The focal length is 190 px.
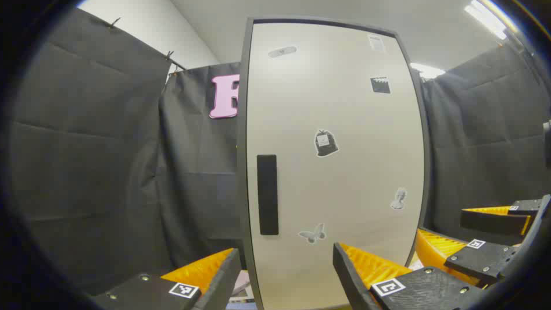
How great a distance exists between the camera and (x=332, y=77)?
32.4 cm

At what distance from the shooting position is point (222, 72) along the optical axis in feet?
3.659

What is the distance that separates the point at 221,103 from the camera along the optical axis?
1.095m

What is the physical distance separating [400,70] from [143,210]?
1231 mm

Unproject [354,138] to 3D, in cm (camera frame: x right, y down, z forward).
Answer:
(14.6, -3.4, 31.9)

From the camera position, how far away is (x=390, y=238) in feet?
1.030

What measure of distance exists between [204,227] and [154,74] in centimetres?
113.4

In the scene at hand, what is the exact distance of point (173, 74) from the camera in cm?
109.1

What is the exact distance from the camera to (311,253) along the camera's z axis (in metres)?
0.311

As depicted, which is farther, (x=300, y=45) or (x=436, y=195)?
(x=436, y=195)

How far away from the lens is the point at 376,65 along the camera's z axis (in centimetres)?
32.9

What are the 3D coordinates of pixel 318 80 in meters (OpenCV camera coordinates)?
(0.082, -0.162, 0.323)

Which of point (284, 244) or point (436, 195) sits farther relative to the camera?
point (436, 195)

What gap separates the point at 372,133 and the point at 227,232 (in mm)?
907

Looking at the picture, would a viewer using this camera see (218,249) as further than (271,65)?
Yes

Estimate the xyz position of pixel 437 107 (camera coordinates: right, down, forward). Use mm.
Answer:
(977, -317, 765)

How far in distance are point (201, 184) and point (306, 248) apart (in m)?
0.787

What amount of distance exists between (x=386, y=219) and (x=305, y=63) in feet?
1.310

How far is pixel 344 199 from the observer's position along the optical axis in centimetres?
31.4

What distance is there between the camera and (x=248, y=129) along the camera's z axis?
31.7cm

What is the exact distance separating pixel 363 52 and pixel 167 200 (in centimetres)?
116.4
